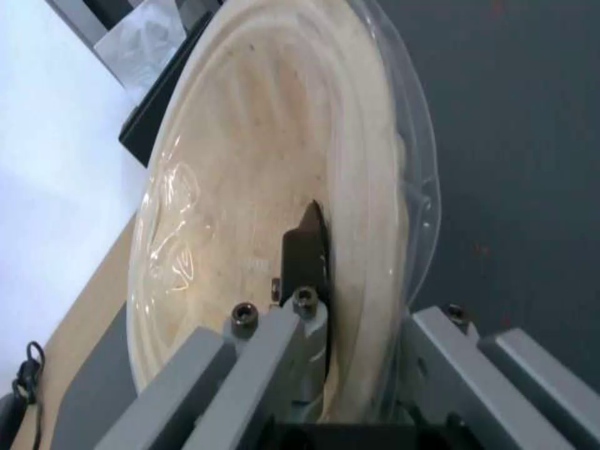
how far away is the spot at pixel (x=60, y=300) from the camera in this shot
In inches, please. Roughly is fine.

23 inches

What's the camera depth reading for the spot at pixel (x=44, y=145)? In inches, please. Roughly is fine.

21 inches

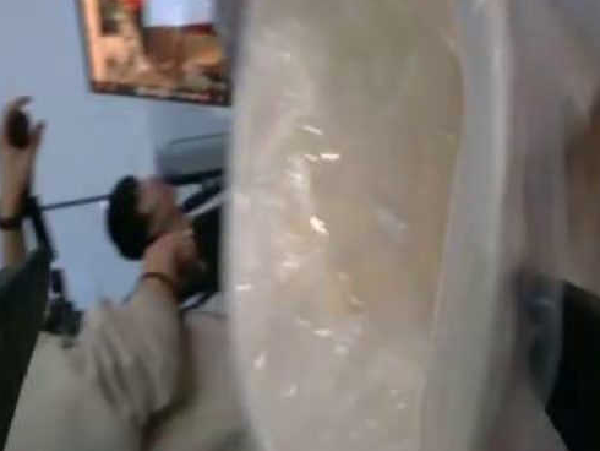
how far away is the spot at pixel (x=90, y=231) from the camera in this shot
In inches, please. Roughly is fine.

121 inches

What's the camera depth reading for the spot at pixel (x=23, y=440)? In inches, please. Roughly is fine.

31 inches

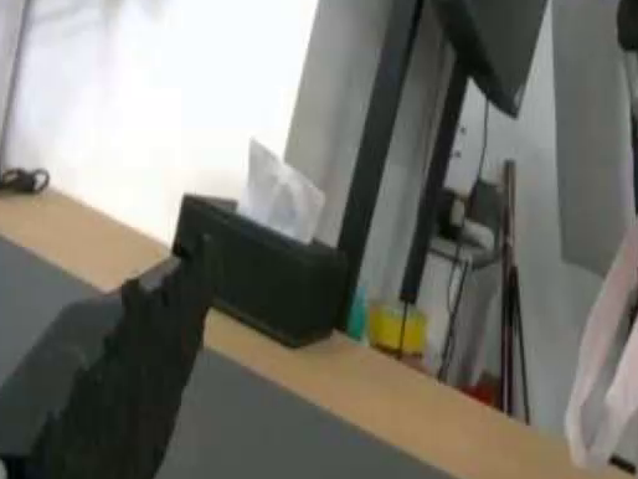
how far away is the spot at pixel (x=258, y=125) from the camera in this shot
In inches, please. Roughly is fine.

39 inches

What's the camera depth reading for the black tissue box located at (x=257, y=274)? In inches, please. Roughly is fine.

31 inches

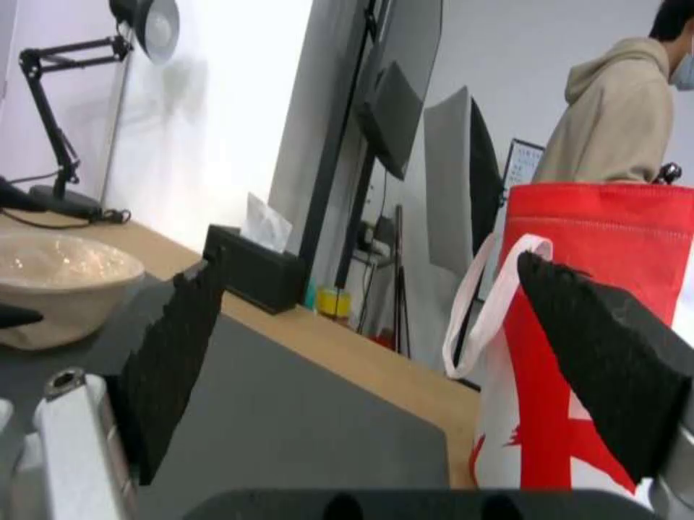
how far away is the bag located at (x=607, y=249) from the camera in this shot
In inches, please. Roughly is fine.

10 inches

What's the camera depth reading for the spot at pixel (x=367, y=346)? In inches, please. Roughly is fine.

32 inches

